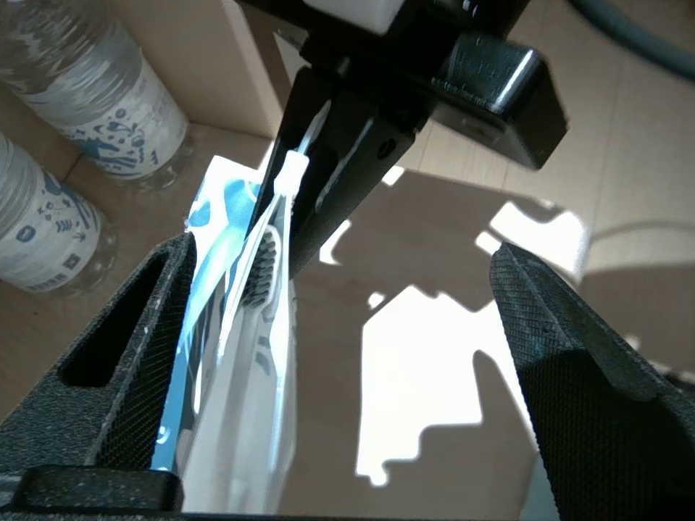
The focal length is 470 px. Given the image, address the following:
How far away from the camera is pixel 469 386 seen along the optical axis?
0.25 metres

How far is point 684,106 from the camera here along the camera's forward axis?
998 mm

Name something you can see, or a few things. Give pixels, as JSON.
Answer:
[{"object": "printed bag", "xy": [233, 405]}, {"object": "toothbrush", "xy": [261, 270]}]

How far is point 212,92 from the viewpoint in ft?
0.99

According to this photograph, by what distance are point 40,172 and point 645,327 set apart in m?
0.94

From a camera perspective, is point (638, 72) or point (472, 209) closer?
point (472, 209)

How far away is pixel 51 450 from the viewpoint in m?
0.06

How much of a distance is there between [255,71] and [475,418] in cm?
22.3

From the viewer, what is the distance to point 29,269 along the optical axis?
0.25 metres

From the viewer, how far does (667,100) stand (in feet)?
3.30

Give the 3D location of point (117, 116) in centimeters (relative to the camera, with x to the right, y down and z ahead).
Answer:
(-13.2, -8.2, 25.9)

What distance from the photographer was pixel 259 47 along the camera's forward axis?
0.827 ft

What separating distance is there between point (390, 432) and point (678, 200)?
3.052 feet

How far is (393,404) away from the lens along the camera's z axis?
247mm

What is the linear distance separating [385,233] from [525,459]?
13.9cm

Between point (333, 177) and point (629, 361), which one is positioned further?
point (333, 177)

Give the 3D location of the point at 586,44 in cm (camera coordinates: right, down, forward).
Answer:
(51.9, -47.3, 108.4)
